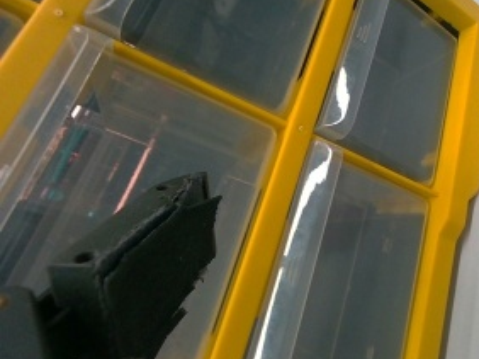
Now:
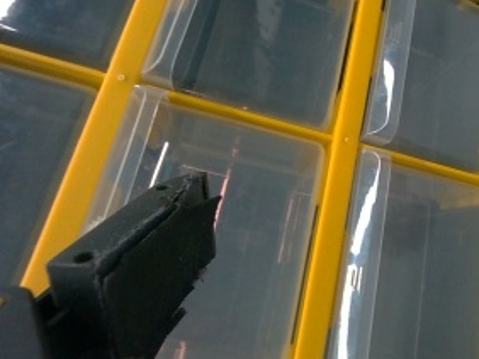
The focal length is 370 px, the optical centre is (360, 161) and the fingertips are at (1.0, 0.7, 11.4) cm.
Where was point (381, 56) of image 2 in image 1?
[346, 53]
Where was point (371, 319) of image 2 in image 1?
[301, 313]
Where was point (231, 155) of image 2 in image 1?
[159, 122]
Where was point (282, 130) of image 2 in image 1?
[235, 106]
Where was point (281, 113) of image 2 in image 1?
[235, 88]
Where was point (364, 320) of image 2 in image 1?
[293, 314]
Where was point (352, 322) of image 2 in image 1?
[281, 315]
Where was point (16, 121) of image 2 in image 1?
out of view
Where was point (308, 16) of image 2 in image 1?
out of view
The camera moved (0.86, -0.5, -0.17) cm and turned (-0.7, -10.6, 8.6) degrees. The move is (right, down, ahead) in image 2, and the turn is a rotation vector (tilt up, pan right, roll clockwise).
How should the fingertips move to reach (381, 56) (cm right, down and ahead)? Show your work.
Match in image 1: (346, 53)
Lens distortion: small
Corrected for the turn = (346, 53) rotated by (0.7, 10.6, -8.6) degrees = (398, 46)
Parallax in x = 398 - 381 = 17 px
Pixels from centre = 398 - 360 = 38 px
Depth = (focal length × move right - pixels from centre × move ahead) / parallax = (370 × 0.86 - 38 × (-0.17)) / 17 = (318.2 - (-6.46)) / 17 = 324.66 / 17 = 19.1 cm
Right of the camera = (x - centre x) × depth / focal length = (381 - 360) × 19.1 / 370 = 1.1 cm
Down from the camera = (y - centre y) × depth / focal length = (56 - 161) × 19.1 / 370 = -5.4 cm
Offset = (right, down, depth) - fingertips = (1.1, -5.4, 19.1) - (1.0, 0.7, 11.4) = (0.1, -6.1, 7.7) cm
If I closed now, would that point be between the fingertips? no
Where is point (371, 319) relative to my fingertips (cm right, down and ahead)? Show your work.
Match in image 1: (301, 313)
Lens distortion: small
Corrected for the turn = (301, 313) rotated by (0.7, 10.6, -8.6) degrees = (393, 309)
Parallax in x = 393 - 371 = 22 px
Pixels from centre = 393 - 360 = 33 px
Depth = (focal length × move right - pixels from centre × move ahead) / parallax = (370 × 0.86 - 33 × (-0.17)) / 22 = (318.2 - (-5.61)) / 22 = 323.81 / 22 = 14.7 cm
Right of the camera = (x - centre x) × depth / focal length = (371 - 360) × 14.7 / 370 = 0.4 cm
Down from the camera = (y - centre y) × depth / focal length = (319 - 161) × 14.7 / 370 = 6.3 cm
Offset = (right, down, depth) - fingertips = (0.4, 6.3, 14.7) - (1.0, 0.7, 11.4) = (-0.6, 5.6, 3.3) cm
If I closed now, would that point be between the fingertips? no
